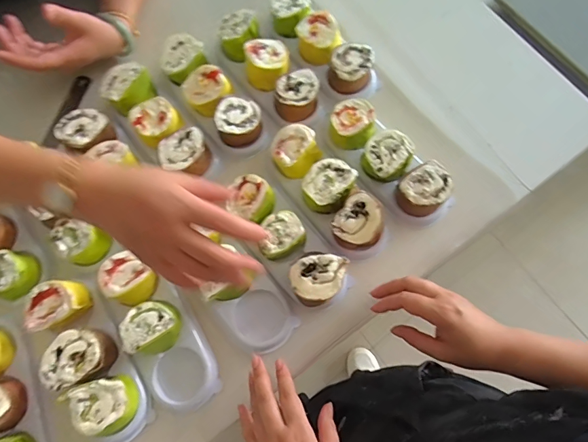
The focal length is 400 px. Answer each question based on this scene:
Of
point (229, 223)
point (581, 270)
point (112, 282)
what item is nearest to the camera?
point (229, 223)

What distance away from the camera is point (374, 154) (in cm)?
52.7

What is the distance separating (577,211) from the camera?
1557 mm

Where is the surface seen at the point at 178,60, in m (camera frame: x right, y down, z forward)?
(-0.164, -0.227, 0.573)

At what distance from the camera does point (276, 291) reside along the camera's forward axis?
1.683 ft

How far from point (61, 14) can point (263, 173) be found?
313mm

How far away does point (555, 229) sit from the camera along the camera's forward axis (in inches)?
61.81

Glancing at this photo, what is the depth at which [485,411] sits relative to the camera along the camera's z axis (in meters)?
0.351

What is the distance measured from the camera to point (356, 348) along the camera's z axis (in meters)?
1.387

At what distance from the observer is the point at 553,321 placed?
1.438 m

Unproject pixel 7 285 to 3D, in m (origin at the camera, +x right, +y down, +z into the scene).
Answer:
(-0.347, 0.078, 0.490)

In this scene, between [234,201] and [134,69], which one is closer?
[234,201]

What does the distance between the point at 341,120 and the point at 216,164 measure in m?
0.182

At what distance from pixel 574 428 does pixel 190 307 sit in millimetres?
400

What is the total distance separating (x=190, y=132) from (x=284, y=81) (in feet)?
0.476

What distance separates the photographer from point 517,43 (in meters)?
0.647

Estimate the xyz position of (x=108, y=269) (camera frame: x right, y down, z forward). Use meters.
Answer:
(-0.222, 0.058, 0.483)

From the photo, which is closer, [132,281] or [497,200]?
[132,281]

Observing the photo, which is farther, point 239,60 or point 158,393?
point 239,60

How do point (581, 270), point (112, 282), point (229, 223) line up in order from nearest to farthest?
point (229, 223) → point (112, 282) → point (581, 270)

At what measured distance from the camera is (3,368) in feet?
1.587

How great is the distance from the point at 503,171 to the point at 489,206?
5.2 cm

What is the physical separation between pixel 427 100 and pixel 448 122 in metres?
0.045
